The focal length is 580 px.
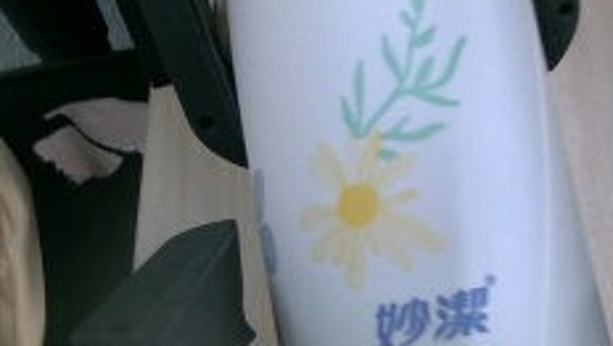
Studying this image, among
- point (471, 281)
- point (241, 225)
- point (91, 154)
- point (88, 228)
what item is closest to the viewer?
point (471, 281)

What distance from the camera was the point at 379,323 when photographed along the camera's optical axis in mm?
70

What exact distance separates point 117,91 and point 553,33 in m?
0.342

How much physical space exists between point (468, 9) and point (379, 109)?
20 mm

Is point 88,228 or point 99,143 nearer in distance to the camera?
point 88,228

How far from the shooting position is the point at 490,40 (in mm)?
79

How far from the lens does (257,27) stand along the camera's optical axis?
91 millimetres

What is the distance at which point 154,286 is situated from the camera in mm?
77

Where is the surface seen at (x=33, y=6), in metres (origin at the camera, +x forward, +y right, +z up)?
(0.442, -0.188, 0.115)

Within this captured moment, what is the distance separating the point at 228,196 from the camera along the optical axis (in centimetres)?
18.4

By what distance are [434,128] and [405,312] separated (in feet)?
0.079

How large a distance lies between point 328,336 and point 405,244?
0.054 feet

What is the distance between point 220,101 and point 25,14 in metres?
0.401

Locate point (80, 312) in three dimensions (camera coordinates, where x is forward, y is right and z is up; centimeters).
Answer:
(25.7, -9.6, -6.1)

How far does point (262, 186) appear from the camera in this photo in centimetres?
9.1

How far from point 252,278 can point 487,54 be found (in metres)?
0.111

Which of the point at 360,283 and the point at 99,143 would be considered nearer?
the point at 360,283

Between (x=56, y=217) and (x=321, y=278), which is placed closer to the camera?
(x=321, y=278)

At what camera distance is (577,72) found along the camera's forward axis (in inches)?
6.95

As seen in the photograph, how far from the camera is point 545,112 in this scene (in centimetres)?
8.0

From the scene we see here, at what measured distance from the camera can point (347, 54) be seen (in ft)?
0.260

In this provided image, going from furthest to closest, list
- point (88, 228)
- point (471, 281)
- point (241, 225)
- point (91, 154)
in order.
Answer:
point (91, 154) → point (88, 228) → point (241, 225) → point (471, 281)

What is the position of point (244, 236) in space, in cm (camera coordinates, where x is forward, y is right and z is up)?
(17.7, -1.8, -1.9)
